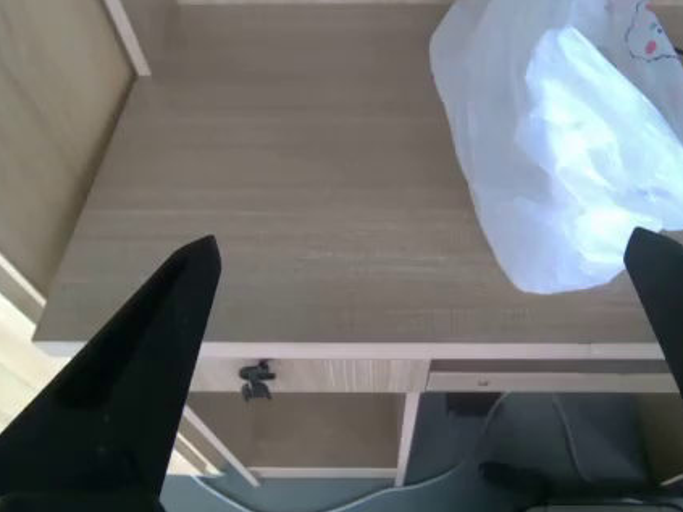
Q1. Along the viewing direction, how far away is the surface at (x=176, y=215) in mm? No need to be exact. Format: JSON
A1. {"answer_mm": 490}

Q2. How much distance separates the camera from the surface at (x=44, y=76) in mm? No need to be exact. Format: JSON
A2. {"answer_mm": 472}

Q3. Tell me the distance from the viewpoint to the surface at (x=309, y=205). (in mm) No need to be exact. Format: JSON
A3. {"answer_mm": 490}

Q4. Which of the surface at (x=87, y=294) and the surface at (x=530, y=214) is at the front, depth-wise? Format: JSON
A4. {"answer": "surface at (x=530, y=214)"}

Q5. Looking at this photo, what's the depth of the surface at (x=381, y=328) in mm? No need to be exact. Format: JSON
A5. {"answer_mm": 413}

